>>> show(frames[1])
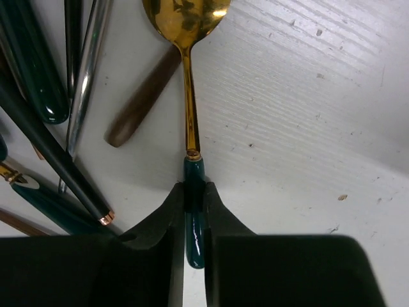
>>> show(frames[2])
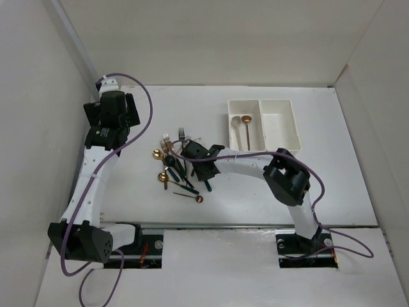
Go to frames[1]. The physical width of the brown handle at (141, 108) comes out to 11 millimeters.
